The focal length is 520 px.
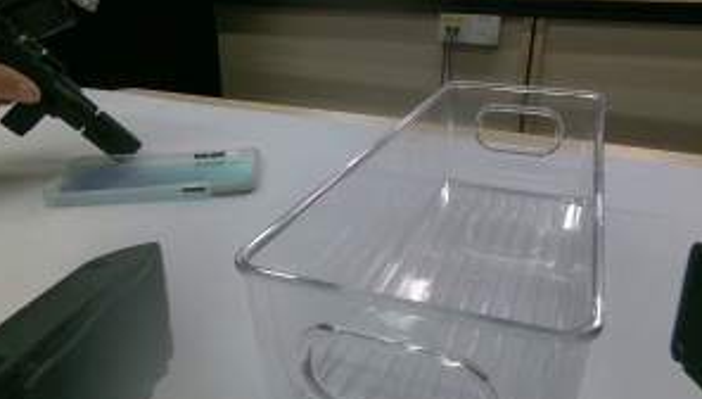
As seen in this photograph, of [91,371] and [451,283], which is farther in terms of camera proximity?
[451,283]

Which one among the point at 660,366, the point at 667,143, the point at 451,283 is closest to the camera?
the point at 660,366

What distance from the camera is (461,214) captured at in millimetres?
331

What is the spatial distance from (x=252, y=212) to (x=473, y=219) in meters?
0.143

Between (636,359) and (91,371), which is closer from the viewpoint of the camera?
(91,371)

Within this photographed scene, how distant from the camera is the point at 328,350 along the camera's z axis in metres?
0.156

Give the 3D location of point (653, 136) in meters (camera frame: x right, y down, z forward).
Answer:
(0.850, -0.177, 1.416)

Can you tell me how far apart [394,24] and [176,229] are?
136.6 centimetres

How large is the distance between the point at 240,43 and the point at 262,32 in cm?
9.5

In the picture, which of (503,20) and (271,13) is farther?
(271,13)

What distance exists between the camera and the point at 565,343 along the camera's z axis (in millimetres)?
115

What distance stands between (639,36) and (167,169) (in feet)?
4.461

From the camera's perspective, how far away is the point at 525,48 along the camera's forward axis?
145.4cm

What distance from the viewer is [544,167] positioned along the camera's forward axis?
1.131 ft

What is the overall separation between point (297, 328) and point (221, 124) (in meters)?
0.408

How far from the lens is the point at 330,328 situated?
5.45 inches

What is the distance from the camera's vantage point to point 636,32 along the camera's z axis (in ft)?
4.377

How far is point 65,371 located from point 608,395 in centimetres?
19.6

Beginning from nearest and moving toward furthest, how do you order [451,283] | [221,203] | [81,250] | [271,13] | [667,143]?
[451,283]
[81,250]
[221,203]
[667,143]
[271,13]

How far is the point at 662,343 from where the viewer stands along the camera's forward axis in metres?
0.217

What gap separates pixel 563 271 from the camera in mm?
268

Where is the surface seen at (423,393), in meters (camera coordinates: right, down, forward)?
(0.027, 0.072, 0.187)

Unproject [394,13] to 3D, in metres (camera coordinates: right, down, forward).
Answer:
(0.131, -0.548, 1.543)
